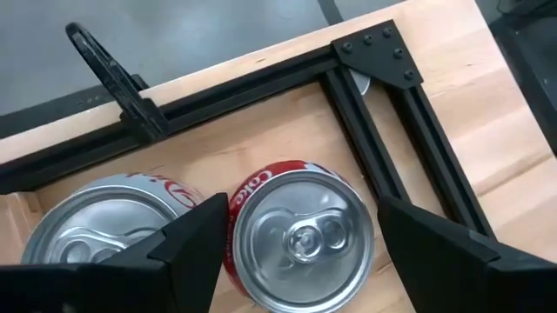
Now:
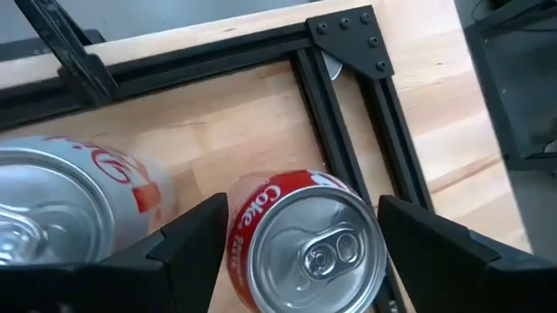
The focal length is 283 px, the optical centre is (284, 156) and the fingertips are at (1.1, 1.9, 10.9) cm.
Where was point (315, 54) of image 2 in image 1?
[343, 72]
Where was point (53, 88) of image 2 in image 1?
[117, 132]
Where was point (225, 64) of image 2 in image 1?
[260, 92]
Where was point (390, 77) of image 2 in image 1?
[419, 85]
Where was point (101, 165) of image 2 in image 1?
[173, 194]
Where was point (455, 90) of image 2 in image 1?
[490, 89]
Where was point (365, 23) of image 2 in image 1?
[388, 36]
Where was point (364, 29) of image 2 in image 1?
[387, 42]
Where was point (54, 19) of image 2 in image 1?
[116, 73]
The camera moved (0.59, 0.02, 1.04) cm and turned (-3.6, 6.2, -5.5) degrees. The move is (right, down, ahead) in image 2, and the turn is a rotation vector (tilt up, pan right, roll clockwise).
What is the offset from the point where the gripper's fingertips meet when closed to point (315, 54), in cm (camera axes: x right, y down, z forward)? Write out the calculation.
Same point in image 1: (343, 72)
Lens distortion: small
Corrected for the turn = (343, 72) rotated by (3.6, -6.2, 5.5) degrees = (321, 59)
Shift in x = 321 - 315 = 6 px, too small to triangulate
Depth by eye ≈ 21.6 cm
Right of the camera = (x - centre x) * depth / focal length = (315 - 284) * 21.6 / 283 = 2.4 cm
Down from the camera = (y - centre y) * depth / focal length = (54 - 156) * 21.6 / 283 = -7.8 cm
Offset = (right, down, depth) - fingertips = (2.4, -7.8, 21.6) - (1.1, 1.9, 10.9) = (1.3, -9.7, 10.7) cm
Would the fingertips close on that exact spot? no
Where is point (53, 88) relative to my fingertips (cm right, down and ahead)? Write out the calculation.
Same point in image 1: (117, 132)
Lens distortion: small
Corrected for the turn = (117, 132) rotated by (3.6, -6.2, 5.5) degrees = (75, 93)
Shift in x = 75 - 53 = 22 px
Pixels from centre = 75 - 284 = -209 px
Depth = (focal length * move right - pixels from centre * move ahead) / shift = (283 * 0.59 - (-209) * 1.04) / 22 = (166.97 - (-217.36)) / 22 = 384.33 / 22 = 17.5 cm
Right of the camera ≈ -14.5 cm
Down from the camera ≈ -4.3 cm
Offset = (right, down, depth) - fingertips = (-14.5, -4.3, 17.5) - (1.1, 1.9, 10.9) = (-15.6, -6.2, 6.6) cm
Would the fingertips close on that exact spot? no
